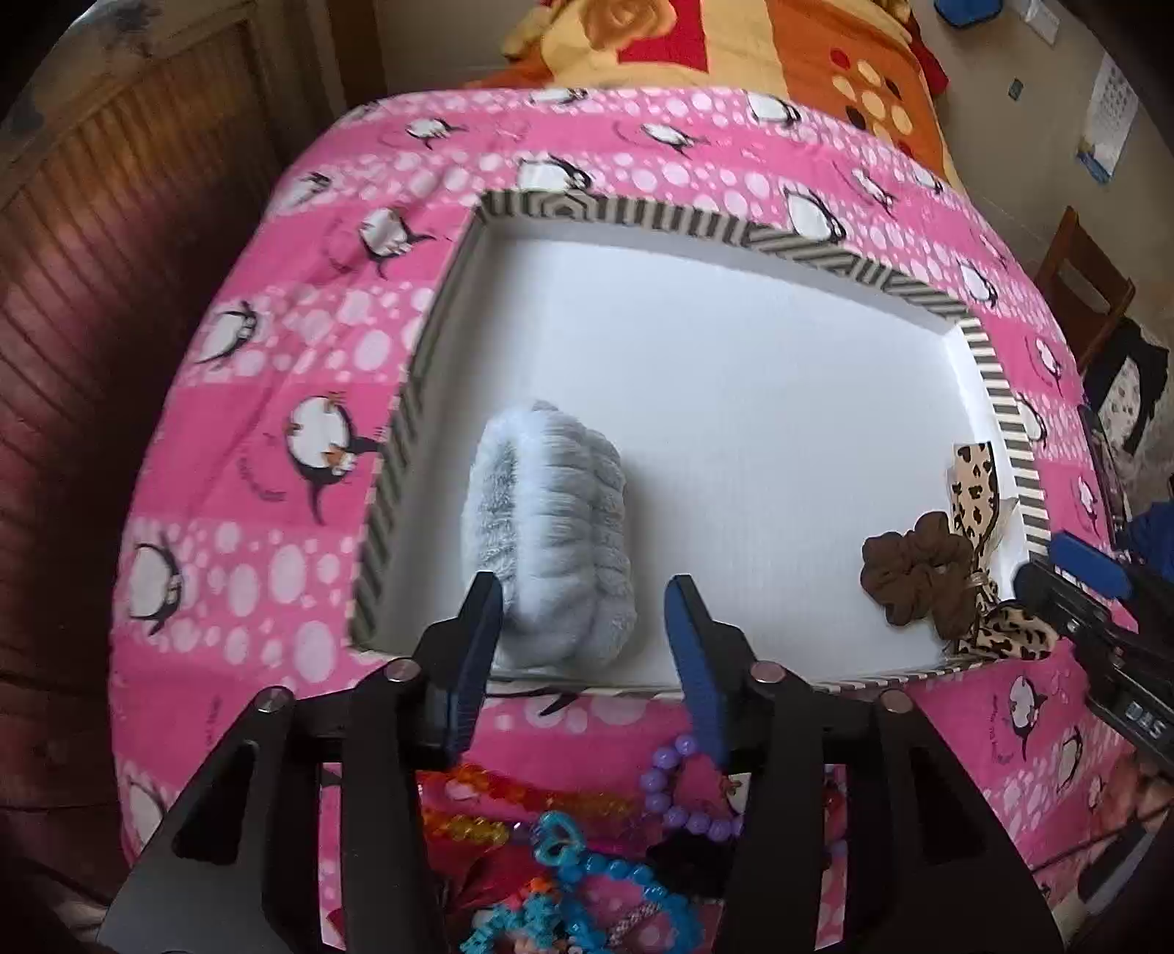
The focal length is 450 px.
From this vantage point, how far off is the brown scrunchie @ (915, 574)? [centimetres] Number only.
15.5
What distance is the pink penguin-print quilt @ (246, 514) from the camera at? [centimetres] Number only.
16.0
What's the actual width across the fluffy white scrunchie @ (544, 505)? [centimetres] Number only.
5.1
The pink penguin-print quilt @ (246, 514) from the fluffy white scrunchie @ (544, 505), distance? [centimetres] Number only.
14.1
Measure the fluffy white scrunchie @ (544, 505) for me, longest side. [centimetres] Number only.
7.8
